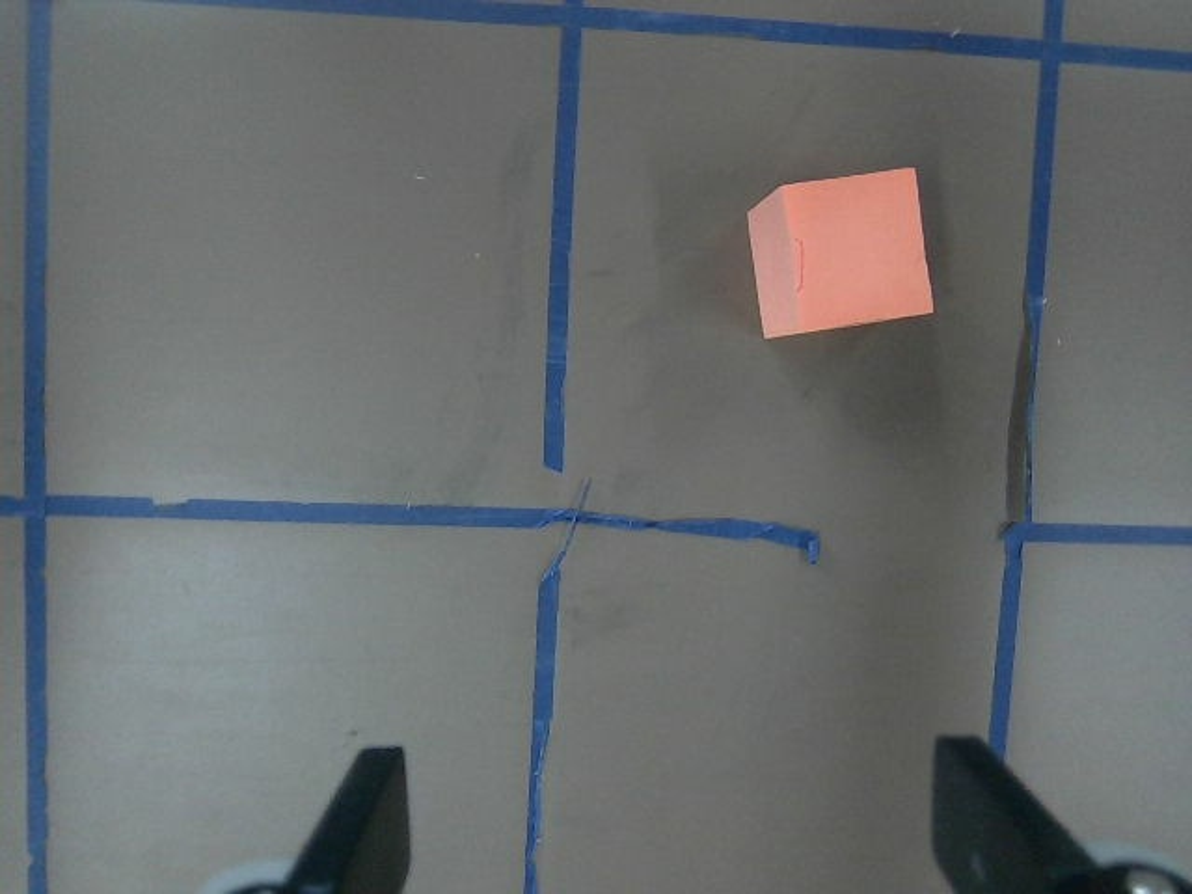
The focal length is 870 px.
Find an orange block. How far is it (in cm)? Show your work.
Pixel: (839, 243)
Edge pixels: (755, 264), (923, 240)
Apparent span = √((923 − 755)² + (264 − 240)²) = 170 px
Real span ≈ 7.6 cm
Depth = focal length × real span ÷ apparent span = 870 × 7.6 ÷ 170 = 38.9 cm
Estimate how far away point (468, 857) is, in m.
0.442
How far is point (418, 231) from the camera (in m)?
0.410
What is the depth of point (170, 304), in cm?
40.6
